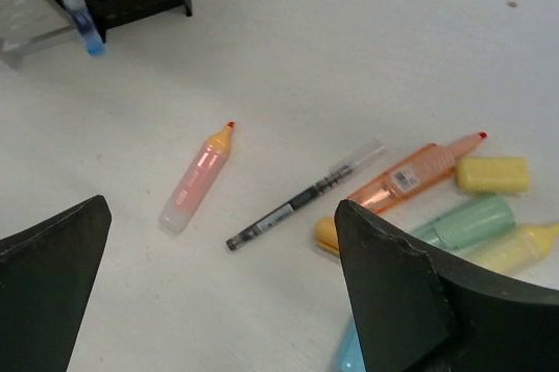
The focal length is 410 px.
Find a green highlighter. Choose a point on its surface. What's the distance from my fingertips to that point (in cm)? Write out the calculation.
Where the fingertips would meet: pixel (220, 210), depth ≈ 14.9 cm
Green highlighter: pixel (484, 218), depth ≈ 26.8 cm
Ahead = object depth - fingertip depth = 26.8 - 14.9 = 11.9 cm
Right of the fingertips ≈ 17.0 cm
Down from the fingertips ≈ 1.9 cm
Straight-line distance = √(ahead² + right² + down²) = √(11.9² + 17.0² + 1.9²) = 20.8 cm
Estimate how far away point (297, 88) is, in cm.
35.2
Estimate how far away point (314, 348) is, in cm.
28.2
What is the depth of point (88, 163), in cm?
38.9
